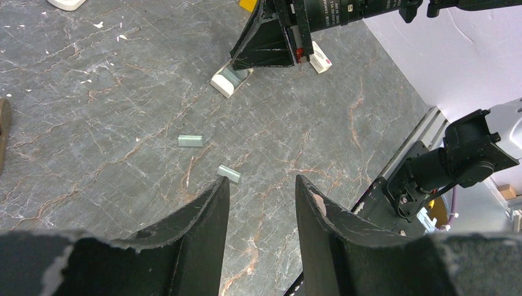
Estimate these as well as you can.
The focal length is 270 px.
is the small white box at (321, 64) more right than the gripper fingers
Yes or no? Yes
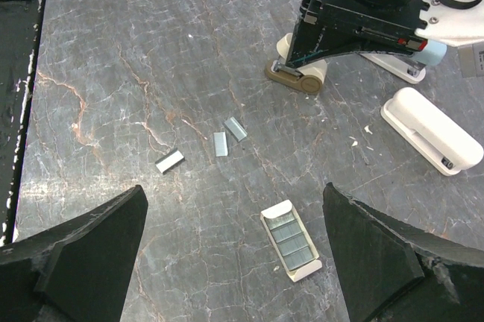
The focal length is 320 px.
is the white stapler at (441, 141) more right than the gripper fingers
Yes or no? Yes
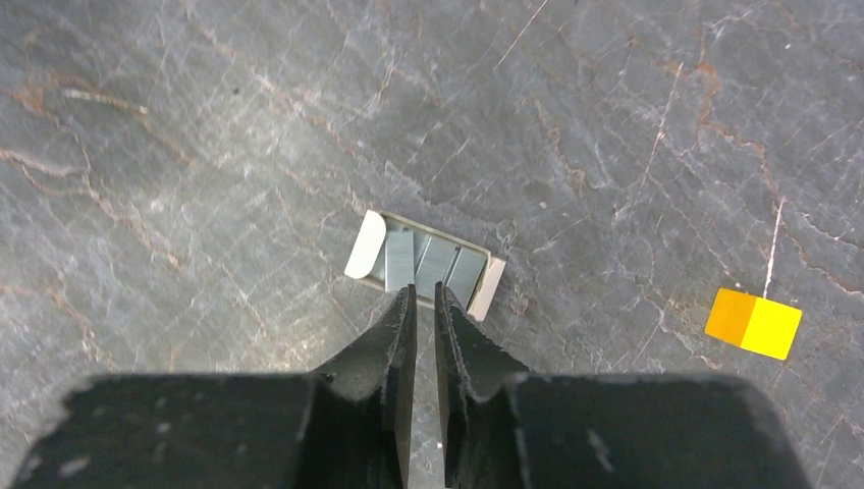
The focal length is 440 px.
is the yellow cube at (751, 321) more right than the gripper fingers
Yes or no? Yes
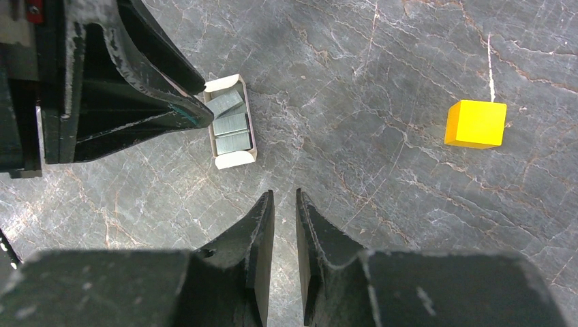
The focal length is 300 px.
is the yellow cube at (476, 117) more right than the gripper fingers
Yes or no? Yes
